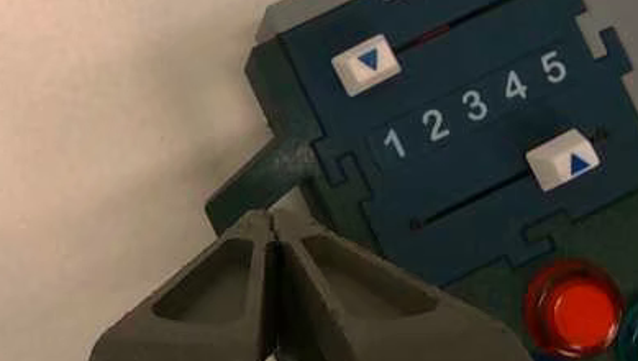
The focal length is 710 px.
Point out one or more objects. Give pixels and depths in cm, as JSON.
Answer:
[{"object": "top slider", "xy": [366, 66], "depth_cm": 22.4}, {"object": "red button", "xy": [574, 307], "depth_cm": 24.5}]

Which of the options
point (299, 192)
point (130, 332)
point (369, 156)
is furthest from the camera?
point (299, 192)

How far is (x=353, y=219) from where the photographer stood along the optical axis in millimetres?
242

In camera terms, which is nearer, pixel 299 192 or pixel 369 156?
pixel 369 156

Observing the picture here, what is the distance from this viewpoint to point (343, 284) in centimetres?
10.4

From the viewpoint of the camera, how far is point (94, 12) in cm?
30.8

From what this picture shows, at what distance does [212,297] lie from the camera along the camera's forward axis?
0.097m

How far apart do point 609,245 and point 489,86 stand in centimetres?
6.7

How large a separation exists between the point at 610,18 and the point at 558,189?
0.200ft

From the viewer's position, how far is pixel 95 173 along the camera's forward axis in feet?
1.025

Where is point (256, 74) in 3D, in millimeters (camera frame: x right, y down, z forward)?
(-22, -37, 248)

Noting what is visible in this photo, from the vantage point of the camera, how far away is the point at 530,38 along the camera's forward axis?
0.247 m

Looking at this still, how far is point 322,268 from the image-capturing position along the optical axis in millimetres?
111

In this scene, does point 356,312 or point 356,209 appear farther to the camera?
point 356,209

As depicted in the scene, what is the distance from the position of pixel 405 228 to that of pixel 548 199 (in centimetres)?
4.9

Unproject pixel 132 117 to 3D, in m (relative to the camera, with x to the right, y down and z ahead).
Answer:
(-0.085, -0.028, 0.313)

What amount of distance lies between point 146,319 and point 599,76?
206 millimetres

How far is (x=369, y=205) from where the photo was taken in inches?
9.53
